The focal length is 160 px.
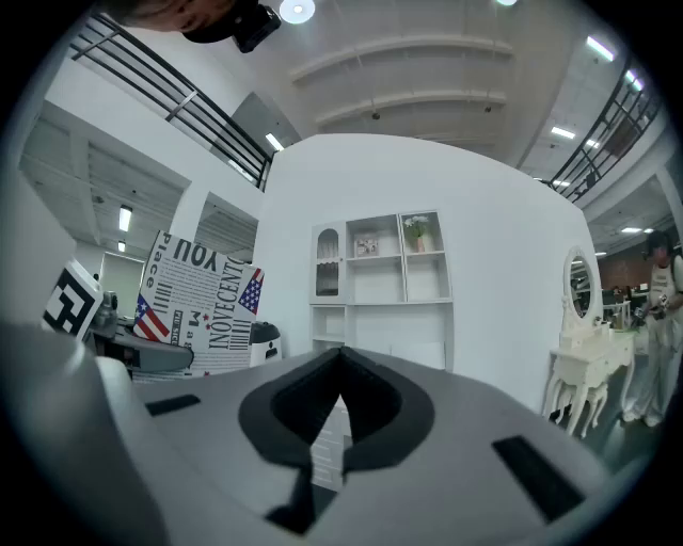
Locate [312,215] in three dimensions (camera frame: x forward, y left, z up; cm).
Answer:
(162.7, 30.5, 58.2)

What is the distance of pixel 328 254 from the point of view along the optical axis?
1194mm

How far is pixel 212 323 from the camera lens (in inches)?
7.09

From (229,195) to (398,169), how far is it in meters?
1.851

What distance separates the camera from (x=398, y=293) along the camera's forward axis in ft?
3.909

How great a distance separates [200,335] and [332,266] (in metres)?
1.011

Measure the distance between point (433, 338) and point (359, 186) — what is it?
151.8 cm

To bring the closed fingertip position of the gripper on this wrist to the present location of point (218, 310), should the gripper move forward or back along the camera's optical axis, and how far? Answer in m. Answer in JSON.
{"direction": "forward", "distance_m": 0.082}

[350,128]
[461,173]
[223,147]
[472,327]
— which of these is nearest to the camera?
[472,327]

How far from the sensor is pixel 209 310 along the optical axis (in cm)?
17.8

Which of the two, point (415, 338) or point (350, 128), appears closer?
point (415, 338)

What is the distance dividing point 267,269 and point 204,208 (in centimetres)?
122.5

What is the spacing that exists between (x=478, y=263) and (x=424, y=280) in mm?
455

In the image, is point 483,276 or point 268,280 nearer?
point 483,276

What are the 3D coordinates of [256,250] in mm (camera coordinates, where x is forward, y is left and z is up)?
(1846, 1043, 261)

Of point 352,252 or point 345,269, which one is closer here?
point 345,269

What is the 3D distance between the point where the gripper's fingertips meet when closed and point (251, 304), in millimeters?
186

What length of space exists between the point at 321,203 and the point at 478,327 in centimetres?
179.1

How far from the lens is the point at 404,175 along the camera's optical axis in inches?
53.72

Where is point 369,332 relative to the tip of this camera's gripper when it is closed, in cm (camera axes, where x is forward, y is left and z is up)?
(109.9, -23.1, -42.6)

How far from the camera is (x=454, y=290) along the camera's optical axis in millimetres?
1040

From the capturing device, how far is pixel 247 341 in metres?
0.220

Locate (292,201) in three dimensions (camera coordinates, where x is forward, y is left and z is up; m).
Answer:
(1.788, 0.575, 0.838)

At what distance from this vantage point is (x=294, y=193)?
1814mm

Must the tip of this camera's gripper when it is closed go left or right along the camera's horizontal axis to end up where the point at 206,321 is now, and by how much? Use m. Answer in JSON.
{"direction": "left", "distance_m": 0.173}

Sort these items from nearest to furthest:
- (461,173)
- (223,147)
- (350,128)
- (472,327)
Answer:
(472,327)
(461,173)
(223,147)
(350,128)

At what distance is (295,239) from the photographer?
5.377ft
